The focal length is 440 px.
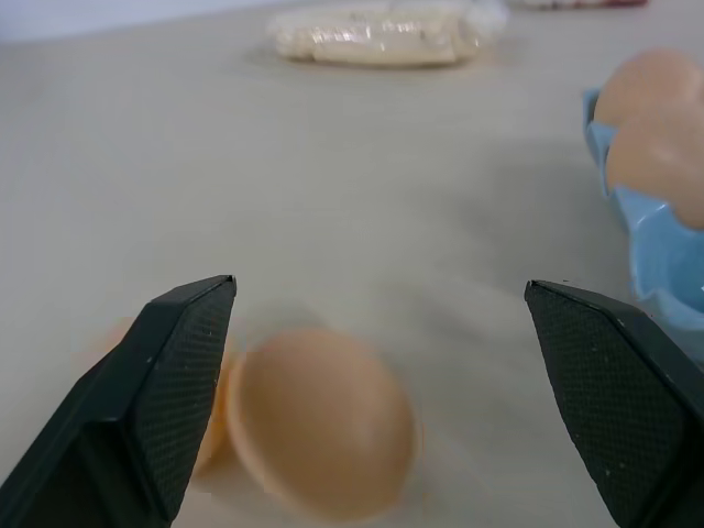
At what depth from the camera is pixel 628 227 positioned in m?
0.14

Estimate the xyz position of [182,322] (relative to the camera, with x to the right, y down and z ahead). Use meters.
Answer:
(-0.028, 0.010, 0.072)

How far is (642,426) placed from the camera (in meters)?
0.06

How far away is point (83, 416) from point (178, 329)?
1.8cm

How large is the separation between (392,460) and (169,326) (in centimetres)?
6.3

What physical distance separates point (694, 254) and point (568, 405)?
3.52 inches

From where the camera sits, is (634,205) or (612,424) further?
(634,205)

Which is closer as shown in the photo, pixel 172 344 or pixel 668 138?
pixel 172 344

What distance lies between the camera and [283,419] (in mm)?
104

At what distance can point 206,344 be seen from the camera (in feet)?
0.28

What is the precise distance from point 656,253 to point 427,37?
0.26m

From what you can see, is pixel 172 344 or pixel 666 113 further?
pixel 666 113

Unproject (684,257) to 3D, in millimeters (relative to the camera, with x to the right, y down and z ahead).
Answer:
(106, -2, 136)

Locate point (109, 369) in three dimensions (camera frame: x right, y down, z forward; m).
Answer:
(-0.035, 0.015, 0.063)

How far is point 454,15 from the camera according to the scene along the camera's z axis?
0.33 meters

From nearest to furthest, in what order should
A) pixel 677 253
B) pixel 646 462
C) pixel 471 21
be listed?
pixel 646 462, pixel 677 253, pixel 471 21

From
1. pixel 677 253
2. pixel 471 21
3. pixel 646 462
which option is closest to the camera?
pixel 646 462

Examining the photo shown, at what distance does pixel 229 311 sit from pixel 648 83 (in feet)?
0.58

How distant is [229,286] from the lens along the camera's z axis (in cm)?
10.0

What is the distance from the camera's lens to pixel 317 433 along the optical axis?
10.2 cm

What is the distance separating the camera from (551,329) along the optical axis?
0.302ft

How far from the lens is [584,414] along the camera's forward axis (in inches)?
3.07

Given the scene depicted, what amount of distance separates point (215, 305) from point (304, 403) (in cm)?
3.5
